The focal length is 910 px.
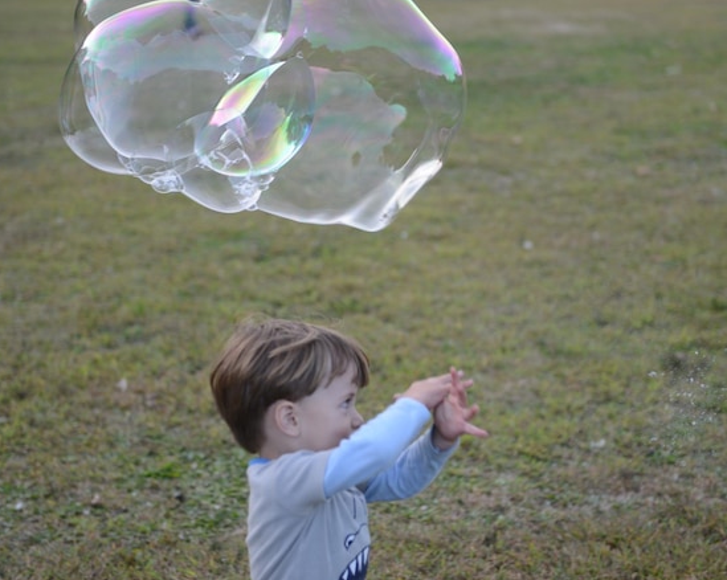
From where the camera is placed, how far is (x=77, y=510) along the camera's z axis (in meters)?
3.27

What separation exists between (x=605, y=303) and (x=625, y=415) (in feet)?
3.74

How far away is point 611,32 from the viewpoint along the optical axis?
13741 millimetres

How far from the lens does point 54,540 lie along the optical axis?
3110 mm

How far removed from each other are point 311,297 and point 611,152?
12.4ft

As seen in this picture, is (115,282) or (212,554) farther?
(115,282)

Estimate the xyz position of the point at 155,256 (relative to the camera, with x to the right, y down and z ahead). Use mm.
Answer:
(-1294, -210, 5653)

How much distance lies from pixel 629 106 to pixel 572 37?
15.5 ft

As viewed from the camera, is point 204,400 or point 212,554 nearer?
point 212,554

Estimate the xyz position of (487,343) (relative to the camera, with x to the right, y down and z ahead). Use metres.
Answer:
(0.60, 0.26, 4.42)

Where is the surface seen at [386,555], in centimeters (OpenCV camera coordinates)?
(7, 88, 301)

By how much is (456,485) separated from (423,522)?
0.25 meters

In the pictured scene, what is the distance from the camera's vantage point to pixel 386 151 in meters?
3.01

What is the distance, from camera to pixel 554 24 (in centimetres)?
1487

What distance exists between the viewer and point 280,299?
4.89 metres

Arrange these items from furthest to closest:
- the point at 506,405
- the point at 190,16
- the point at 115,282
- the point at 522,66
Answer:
the point at 522,66
the point at 115,282
the point at 506,405
the point at 190,16

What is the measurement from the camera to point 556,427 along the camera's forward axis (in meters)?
3.68

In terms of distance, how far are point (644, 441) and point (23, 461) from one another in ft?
7.94

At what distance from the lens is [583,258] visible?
212 inches

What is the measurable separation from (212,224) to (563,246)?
237 cm

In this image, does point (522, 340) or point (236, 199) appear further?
point (522, 340)

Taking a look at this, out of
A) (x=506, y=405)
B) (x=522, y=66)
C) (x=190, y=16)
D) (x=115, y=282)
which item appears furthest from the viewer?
(x=522, y=66)

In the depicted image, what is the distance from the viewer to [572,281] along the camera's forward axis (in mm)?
5078
